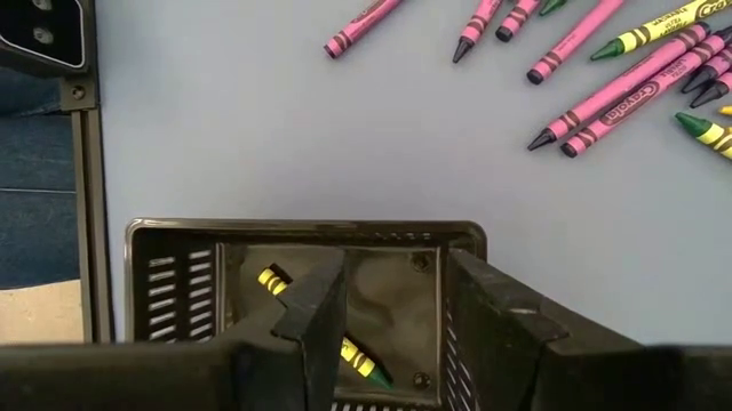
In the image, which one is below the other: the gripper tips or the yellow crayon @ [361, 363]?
The yellow crayon @ [361, 363].
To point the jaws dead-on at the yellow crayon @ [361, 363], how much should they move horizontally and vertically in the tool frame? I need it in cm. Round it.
1 cm left, 9 cm down.
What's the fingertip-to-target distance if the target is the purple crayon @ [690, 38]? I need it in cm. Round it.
Around 18 cm.
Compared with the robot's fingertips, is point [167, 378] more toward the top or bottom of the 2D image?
Bottom.
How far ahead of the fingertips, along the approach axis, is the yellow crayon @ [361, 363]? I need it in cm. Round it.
Around 6 cm.
